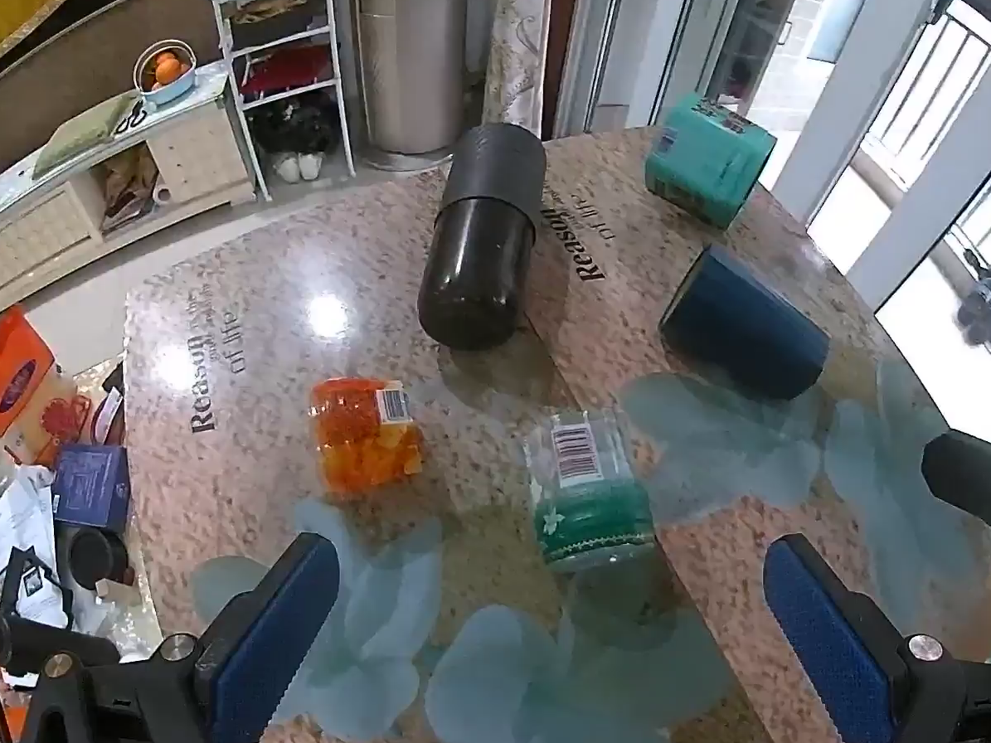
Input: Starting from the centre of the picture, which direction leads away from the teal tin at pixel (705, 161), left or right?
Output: left
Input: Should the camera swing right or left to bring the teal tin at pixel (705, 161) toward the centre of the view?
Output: right
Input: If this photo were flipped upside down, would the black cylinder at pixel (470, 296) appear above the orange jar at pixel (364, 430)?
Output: no
